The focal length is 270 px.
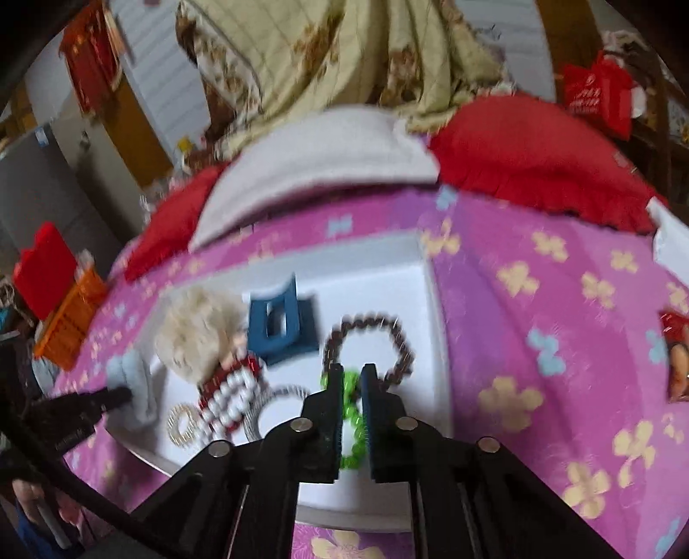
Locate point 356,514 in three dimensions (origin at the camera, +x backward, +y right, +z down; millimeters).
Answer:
(-119, 5, 122)

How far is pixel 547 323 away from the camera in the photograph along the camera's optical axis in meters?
0.153

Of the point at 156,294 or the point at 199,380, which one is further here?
the point at 156,294

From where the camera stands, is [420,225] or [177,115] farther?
[177,115]

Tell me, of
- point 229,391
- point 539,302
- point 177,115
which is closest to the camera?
point 539,302

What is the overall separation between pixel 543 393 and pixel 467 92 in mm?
916

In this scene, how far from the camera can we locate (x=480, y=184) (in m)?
0.270

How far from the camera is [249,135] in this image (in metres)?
0.679

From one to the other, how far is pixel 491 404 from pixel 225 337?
0.218 m

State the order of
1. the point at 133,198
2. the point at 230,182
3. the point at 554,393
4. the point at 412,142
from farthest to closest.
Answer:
the point at 133,198, the point at 230,182, the point at 412,142, the point at 554,393

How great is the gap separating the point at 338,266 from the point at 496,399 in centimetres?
17.6

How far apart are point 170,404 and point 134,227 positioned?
1.758m

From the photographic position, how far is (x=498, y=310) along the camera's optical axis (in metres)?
0.173

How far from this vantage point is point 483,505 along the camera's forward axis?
4.7cm

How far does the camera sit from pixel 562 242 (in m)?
0.192

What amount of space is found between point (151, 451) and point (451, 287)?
32.3cm

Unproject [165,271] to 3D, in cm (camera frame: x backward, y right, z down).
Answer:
(-44.2, -36.6, -6.9)

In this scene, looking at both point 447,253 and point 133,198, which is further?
point 133,198

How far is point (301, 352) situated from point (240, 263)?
0.656 feet

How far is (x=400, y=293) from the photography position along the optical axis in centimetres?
21.7

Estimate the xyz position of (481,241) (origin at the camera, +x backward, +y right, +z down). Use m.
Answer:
(-0.221, 0.125, -0.059)

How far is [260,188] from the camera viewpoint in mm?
351

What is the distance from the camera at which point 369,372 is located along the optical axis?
0.373ft
